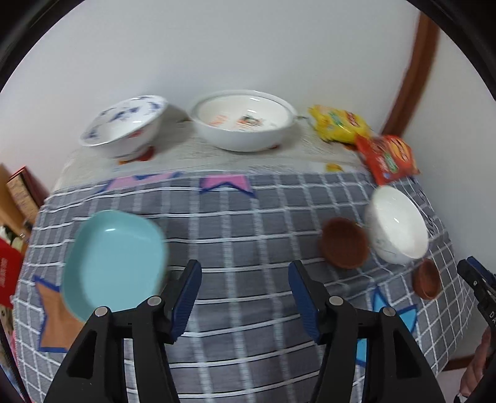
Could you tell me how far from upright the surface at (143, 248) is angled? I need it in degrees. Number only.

63

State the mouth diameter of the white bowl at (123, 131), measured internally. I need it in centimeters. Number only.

16.6

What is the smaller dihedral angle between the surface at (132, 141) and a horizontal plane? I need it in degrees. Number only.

66

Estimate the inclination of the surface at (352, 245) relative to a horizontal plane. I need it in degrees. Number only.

22

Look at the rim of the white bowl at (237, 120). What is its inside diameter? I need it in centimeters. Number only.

18.7

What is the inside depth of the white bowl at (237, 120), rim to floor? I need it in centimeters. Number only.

5.5

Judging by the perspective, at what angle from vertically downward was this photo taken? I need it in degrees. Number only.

38

